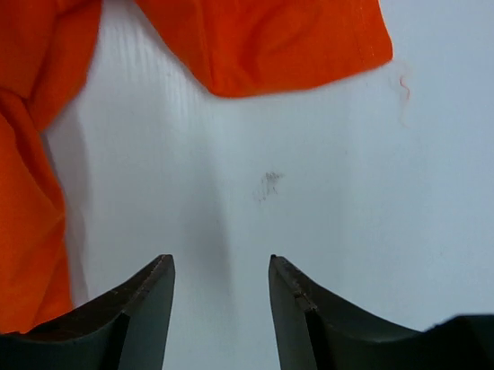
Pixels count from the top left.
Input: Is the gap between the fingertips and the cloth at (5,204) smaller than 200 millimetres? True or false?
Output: True.
